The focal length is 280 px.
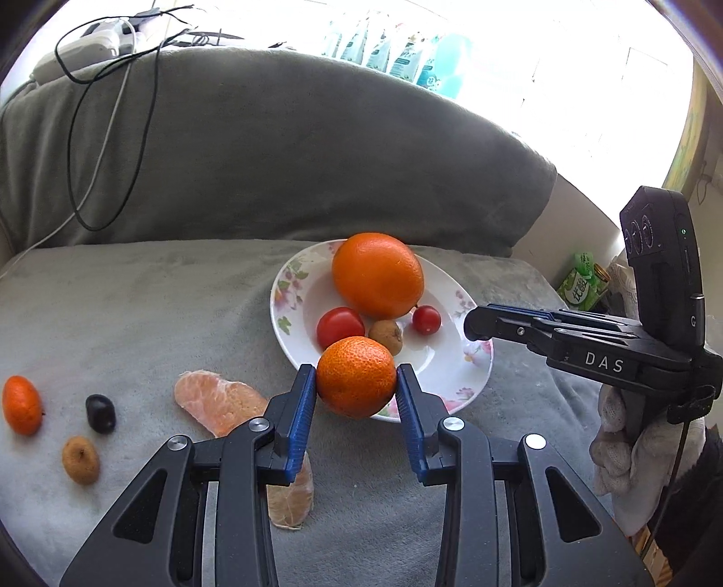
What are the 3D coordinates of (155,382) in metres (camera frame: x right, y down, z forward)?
(-0.131, 0.053, 0.140)

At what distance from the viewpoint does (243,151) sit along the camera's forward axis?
0.220 metres

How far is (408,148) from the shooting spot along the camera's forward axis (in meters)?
0.271

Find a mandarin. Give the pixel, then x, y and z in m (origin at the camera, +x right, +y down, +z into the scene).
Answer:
[356,377], at (0.000, 0.031, 0.108)

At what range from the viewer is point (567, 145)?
1.161m

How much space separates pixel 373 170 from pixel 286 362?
21.9 centimetres

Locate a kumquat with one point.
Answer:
(21, 404)

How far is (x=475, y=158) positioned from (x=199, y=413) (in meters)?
0.385

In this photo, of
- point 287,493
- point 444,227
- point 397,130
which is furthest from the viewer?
point 444,227

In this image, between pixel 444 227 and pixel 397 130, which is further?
pixel 444 227

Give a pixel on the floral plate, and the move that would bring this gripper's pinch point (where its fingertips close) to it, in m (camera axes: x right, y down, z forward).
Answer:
[470, 361], offset (0.089, 0.013, 0.070)

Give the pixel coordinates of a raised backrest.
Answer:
(271, 149)

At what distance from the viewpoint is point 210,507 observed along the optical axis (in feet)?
0.335

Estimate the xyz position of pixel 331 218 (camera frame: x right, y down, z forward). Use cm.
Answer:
(-2.8, -9.5, 31.2)

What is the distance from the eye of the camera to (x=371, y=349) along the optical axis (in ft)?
0.384

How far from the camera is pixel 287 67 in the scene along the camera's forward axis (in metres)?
0.174

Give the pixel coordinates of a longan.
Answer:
(80, 459)

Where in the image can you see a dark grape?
(100,413)

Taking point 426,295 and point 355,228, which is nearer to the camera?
point 426,295

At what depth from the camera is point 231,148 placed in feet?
0.699

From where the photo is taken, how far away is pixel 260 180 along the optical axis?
24.9 cm

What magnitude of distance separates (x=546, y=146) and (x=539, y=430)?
1.696m

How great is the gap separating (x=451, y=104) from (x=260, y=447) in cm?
34.5
